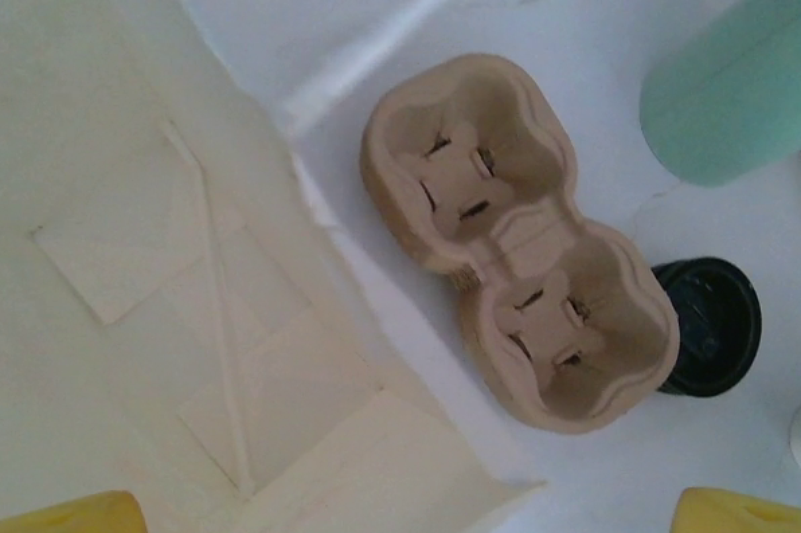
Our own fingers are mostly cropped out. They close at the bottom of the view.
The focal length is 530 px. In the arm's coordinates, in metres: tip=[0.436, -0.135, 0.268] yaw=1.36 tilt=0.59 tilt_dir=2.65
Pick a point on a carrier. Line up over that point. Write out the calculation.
Carrier: pixel (519, 242)
Where the gripper would land: (336, 423)
Error right in the picture ≈ 0.092 m
Error up in the picture ≈ 0.097 m
Picture right, in the arm's axes = (cos(yaw), sin(yaw)) = (cos(1.36), sin(1.36)) = (0.209, 0.978)
Picture up, in the arm's axes = (-sin(yaw), cos(yaw)) = (-0.978, 0.209)
Move = error right × picture right + error up × picture up = 0.092 × (0.209, 0.978) + 0.097 × (-0.978, 0.209) = (-0.076, 0.110) m
Target = tip + move = (0.436, -0.135) + (-0.076, 0.110) = (0.360, -0.025) m
Length of the move = √((-0.076)² + 0.110²) = 0.134 m
Already lined up (within 0.02 m)? 0.134 ≥ 0.02, so no
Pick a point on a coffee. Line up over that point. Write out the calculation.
Coffee: pixel (708, 322)
Where the gripper would land: (336, 423)
Error right in the picture ≈ 0.248 m
Error up in the picture ≈ 0.061 m
Picture right, in the arm's axes = (cos(yaw), sin(yaw)) = (cos(1.36), sin(1.36)) = (0.209, 0.978)
Picture up, in the arm's axes = (-sin(yaw), cos(yaw)) = (-0.978, 0.209)
Move = error right × picture right + error up × picture up = 0.248 × (0.209, 0.978) + 0.061 × (-0.978, 0.209) = (-0.008, 0.255) m
Target = tip + move = (0.436, -0.135) + (-0.008, 0.255) = (0.428, 0.120) m
Length of the move = √((-0.008)² + 0.255²) = 0.255 m
Already lined up (within 0.02 m)? 0.255 ≥ 0.02, so no
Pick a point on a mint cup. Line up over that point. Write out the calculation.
Mint cup: pixel (741, 87)
Where the gripper would land: (336, 423)
Error right in the picture ≈ 0.231 m
Error up in the picture ≈ 0.193 m
Picture right, in the arm's axes = (cos(yaw), sin(yaw)) = (cos(1.36), sin(1.36)) = (0.209, 0.978)
Picture up, in the arm's axes = (-sin(yaw), cos(yaw)) = (-0.978, 0.209)
Move = error right × picture right + error up × picture up = 0.231 × (0.209, 0.978) + 0.193 × (-0.978, 0.209) = (-0.140, 0.266) m
Target = tip + move = (0.436, -0.135) + (-0.140, 0.266) = (0.296, 0.131) m
Length of the move = √((-0.140)² + 0.266²) = 0.301 m
Already lined up (within 0.02 m)? 0.301 ≥ 0.02, so no
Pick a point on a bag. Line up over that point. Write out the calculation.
Bag: pixel (128, 270)
Where the gripper would land: (336, 423)
Error right in the picture ≈ -0.127 m
Error up in the picture ≈ 0.096 m
Picture right, in the arm's axes = (cos(yaw), sin(yaw)) = (cos(1.36), sin(1.36)) = (0.209, 0.978)
Picture up, in the arm's axes = (-sin(yaw), cos(yaw)) = (-0.978, 0.209)
Move = error right × picture right + error up × picture up = -0.127 × (0.209, 0.978) + 0.096 × (-0.978, 0.209) = (-0.120, -0.104) m
Target = tip + move = (0.436, -0.135) + (-0.120, -0.104) = (0.316, -0.239) m
Length of the move = √((-0.120)² + (-0.104)²) = 0.159 m
Already lined up (within 0.02 m)? 0.159 ≥ 0.02, so no
